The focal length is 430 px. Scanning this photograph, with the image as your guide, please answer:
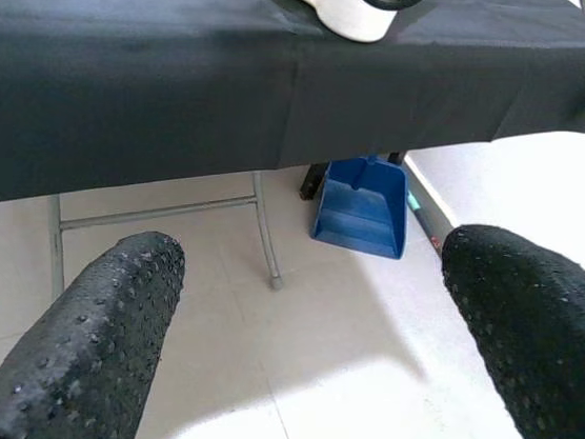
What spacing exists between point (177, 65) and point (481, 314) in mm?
236

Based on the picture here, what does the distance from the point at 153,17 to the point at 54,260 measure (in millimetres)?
566

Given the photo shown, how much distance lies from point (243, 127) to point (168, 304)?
24.0 cm

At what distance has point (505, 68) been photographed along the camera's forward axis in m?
0.407

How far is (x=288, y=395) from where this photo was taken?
850 millimetres

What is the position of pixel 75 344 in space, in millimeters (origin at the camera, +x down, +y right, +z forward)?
(17, -30, 59)

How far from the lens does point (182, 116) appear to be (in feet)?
0.934

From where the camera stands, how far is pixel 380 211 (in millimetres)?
1079

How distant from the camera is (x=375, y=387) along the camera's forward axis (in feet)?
2.972

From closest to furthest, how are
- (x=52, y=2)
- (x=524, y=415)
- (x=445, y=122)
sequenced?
(x=524, y=415)
(x=52, y=2)
(x=445, y=122)

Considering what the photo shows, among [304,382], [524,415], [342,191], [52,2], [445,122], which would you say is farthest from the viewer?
[342,191]

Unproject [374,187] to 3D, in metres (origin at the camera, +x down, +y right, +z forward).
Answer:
(-0.079, 0.204, 1.086)

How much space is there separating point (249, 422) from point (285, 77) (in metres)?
0.693

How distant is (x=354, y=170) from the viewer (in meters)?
1.049

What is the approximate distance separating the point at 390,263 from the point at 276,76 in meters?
0.892

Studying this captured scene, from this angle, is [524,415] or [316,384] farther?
[316,384]

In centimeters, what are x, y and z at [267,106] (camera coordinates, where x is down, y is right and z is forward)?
(-8.1, -1.8, 31.2)

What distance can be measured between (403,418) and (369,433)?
0.261 feet

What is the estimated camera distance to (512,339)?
0.075 m

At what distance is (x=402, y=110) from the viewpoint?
382mm

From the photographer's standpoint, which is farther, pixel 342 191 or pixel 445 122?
pixel 342 191

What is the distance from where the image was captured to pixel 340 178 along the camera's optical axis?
3.517 ft

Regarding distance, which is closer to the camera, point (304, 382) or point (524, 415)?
point (524, 415)
